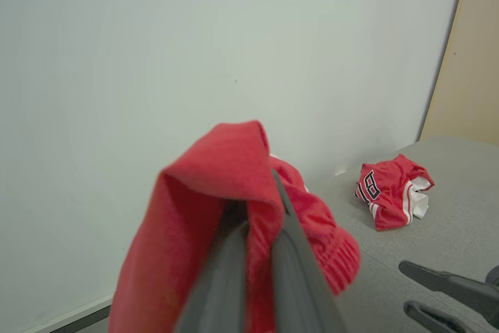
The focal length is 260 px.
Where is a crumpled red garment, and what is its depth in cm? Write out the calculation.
Pixel: (389, 194)
Edges: (363, 201), (433, 181)
Span in pixels = √((433 - 363)² + (201 - 181)²) = 73 px
Actual span ≈ 15.7 cm
Distance = focal length × actual span / span in pixels = 260 × 15.7 / 73 = 55.9 cm
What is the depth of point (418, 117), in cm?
155.9
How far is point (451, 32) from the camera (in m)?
1.350
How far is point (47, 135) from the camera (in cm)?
46.9
